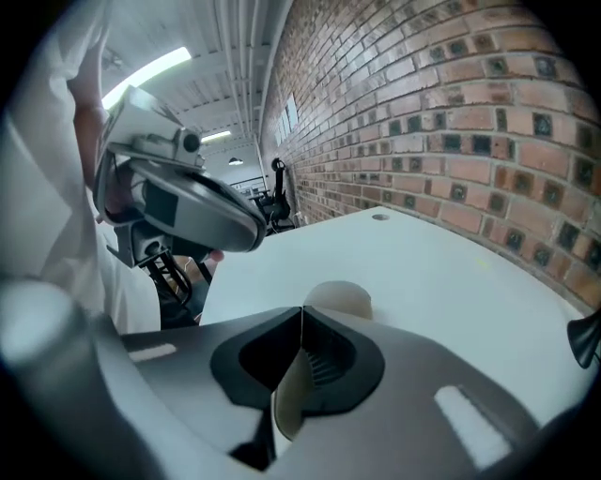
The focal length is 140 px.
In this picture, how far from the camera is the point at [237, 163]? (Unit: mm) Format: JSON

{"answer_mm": 3564}

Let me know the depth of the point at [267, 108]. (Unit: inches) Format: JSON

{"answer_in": 78.1}

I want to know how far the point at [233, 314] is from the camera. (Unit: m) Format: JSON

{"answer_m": 0.198}

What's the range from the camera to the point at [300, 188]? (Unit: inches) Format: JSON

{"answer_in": 60.9}

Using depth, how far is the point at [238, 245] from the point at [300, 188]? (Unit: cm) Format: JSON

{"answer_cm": 157.1}

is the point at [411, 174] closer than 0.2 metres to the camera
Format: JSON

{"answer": false}

